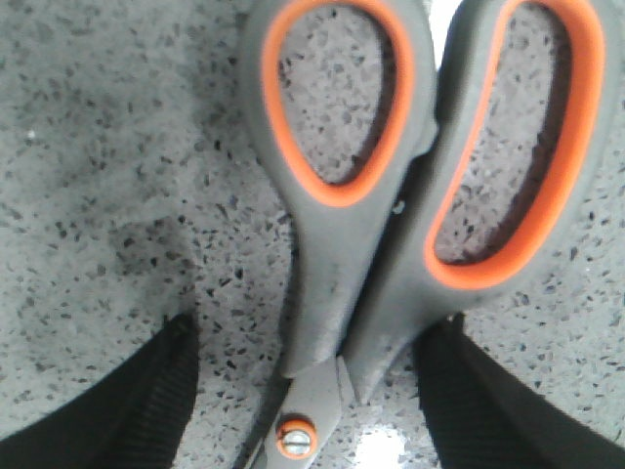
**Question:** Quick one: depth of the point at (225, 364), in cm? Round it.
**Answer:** Approximately 13 centimeters.

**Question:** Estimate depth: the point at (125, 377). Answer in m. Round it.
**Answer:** I'd estimate 0.08 meters.

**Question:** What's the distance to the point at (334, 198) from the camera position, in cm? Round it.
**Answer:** Looks like 11 centimeters.

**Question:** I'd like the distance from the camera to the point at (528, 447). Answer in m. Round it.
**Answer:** I'd estimate 0.07 meters.

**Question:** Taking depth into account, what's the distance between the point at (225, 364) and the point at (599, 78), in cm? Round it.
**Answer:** They're about 11 centimeters apart.

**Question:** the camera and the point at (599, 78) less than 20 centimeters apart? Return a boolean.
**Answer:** true

